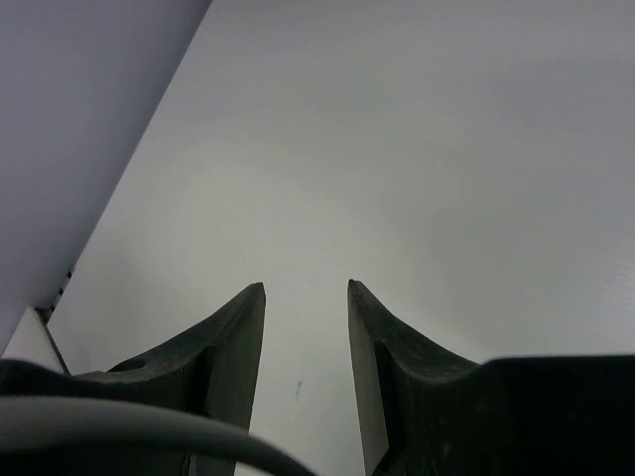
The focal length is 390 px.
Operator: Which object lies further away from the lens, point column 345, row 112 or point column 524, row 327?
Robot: point column 345, row 112
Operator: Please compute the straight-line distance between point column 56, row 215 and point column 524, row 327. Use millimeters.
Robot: around 647 millimeters
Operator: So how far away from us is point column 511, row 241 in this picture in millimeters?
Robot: around 233 millimeters
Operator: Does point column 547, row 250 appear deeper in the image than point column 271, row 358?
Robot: no
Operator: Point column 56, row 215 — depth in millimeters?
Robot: around 595 millimeters
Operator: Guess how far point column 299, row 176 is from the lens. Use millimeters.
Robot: around 353 millimeters
